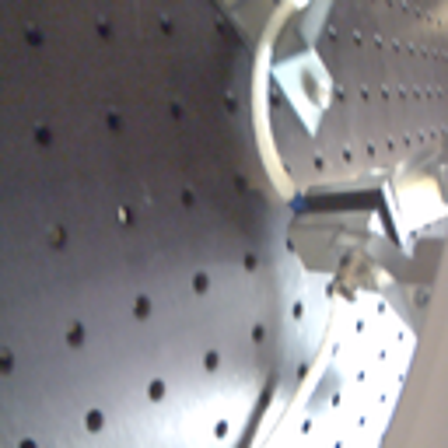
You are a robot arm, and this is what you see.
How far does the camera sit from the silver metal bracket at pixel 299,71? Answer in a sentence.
The range from the camera to the silver metal bracket at pixel 299,71 is 6.3 inches.
